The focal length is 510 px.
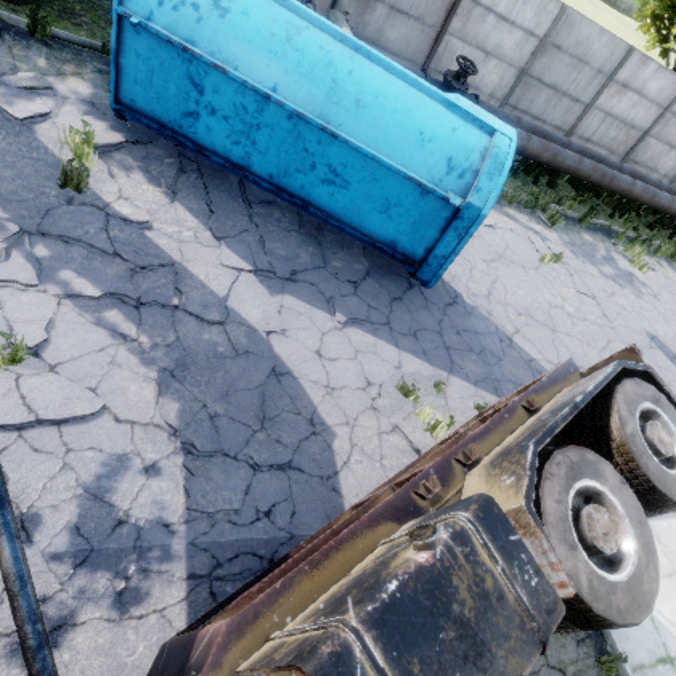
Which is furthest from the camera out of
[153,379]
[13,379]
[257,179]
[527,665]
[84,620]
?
[257,179]

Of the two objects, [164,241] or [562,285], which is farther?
[562,285]

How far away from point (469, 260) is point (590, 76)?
9.50 m

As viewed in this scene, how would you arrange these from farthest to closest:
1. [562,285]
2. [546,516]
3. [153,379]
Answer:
1. [562,285]
2. [153,379]
3. [546,516]

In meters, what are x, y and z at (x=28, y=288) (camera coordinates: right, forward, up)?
(-3.47, 6.28, 0.53)

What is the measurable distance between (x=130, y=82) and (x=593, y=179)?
12.6 m

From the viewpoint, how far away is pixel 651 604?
326cm

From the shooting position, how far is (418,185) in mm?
7629

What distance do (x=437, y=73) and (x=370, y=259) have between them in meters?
8.64

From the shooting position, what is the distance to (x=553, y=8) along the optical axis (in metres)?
14.1

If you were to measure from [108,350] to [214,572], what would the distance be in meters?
2.78

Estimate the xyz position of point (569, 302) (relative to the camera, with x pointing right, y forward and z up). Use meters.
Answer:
(5.32, 11.37, 0.79)

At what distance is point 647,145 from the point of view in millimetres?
17940

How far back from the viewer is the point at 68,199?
24.4ft

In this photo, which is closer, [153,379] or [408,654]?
[408,654]

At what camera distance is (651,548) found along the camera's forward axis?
140 inches

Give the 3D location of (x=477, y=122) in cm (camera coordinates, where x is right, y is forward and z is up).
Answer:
(214, 782, 321)

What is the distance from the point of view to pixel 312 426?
6468 millimetres

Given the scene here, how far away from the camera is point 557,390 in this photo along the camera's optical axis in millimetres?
5123

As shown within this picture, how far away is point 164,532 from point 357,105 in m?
5.94

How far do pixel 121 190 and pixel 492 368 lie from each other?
6391 mm

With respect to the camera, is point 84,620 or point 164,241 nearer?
point 84,620

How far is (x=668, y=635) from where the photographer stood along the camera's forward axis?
6.36 metres
